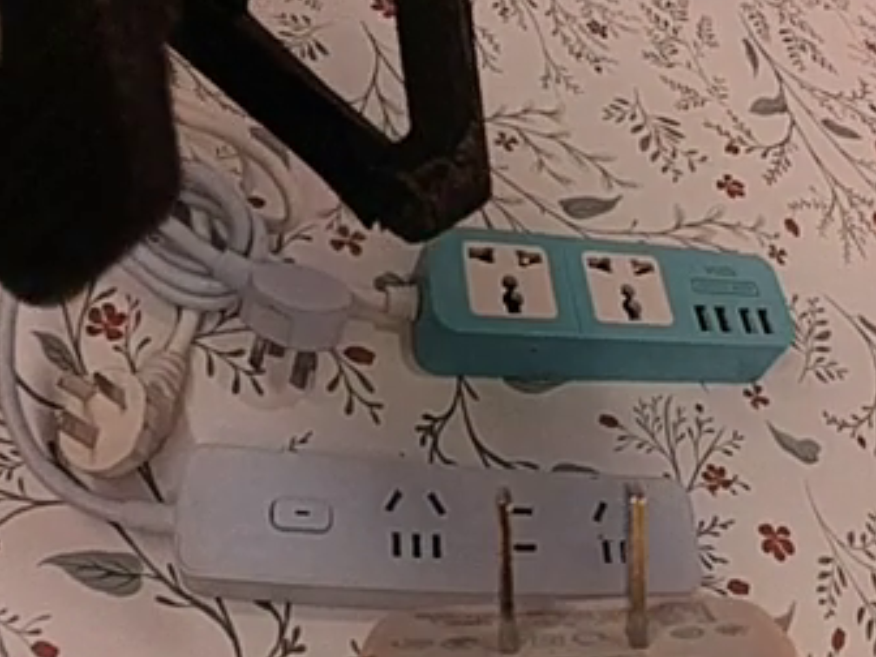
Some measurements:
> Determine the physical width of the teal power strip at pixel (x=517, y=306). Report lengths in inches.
2.2 in
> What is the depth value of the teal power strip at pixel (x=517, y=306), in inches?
13.0 in
